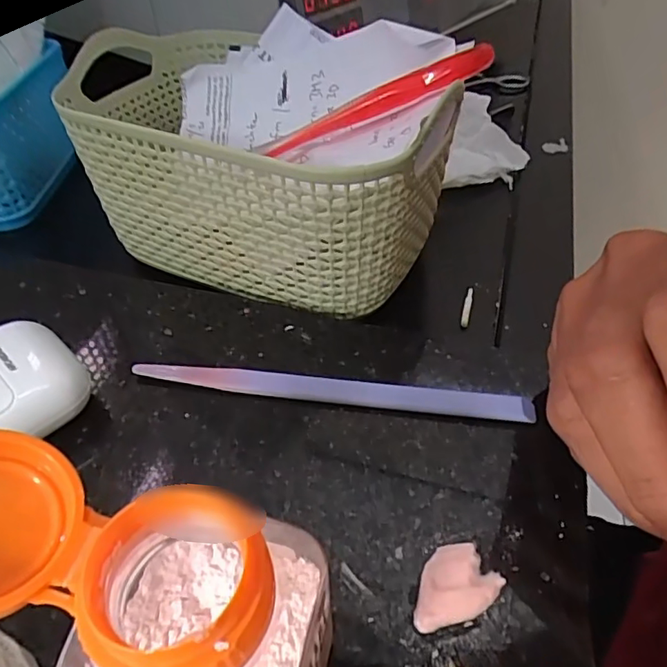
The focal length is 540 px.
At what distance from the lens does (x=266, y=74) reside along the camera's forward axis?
0.275m

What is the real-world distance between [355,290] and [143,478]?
4.23 inches

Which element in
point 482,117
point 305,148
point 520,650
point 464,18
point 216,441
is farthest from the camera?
point 464,18

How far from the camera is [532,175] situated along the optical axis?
336 mm

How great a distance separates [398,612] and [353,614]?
1.2 centimetres

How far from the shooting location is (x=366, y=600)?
0.467 feet

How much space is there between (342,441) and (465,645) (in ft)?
0.221

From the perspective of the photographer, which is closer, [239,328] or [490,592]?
[490,592]

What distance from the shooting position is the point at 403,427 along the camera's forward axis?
7.12 inches

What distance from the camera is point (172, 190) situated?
22.1 cm

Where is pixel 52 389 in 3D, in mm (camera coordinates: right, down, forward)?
(-89, 18, 173)

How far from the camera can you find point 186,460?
17.4 centimetres

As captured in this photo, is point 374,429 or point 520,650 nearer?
point 520,650

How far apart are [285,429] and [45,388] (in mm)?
77

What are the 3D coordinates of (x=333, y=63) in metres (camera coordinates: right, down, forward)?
(0.000, -0.129, 0.258)

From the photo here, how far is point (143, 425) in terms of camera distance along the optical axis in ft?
0.607

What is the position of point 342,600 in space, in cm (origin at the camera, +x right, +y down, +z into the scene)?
(0.2, 7.0, 14.3)

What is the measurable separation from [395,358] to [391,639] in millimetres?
97

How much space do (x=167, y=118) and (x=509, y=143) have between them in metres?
0.205

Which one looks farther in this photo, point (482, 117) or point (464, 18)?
point (464, 18)

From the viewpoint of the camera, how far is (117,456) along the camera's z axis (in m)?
0.176

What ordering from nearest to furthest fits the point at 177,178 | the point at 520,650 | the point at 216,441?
1. the point at 520,650
2. the point at 216,441
3. the point at 177,178

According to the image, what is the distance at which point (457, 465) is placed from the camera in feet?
0.560
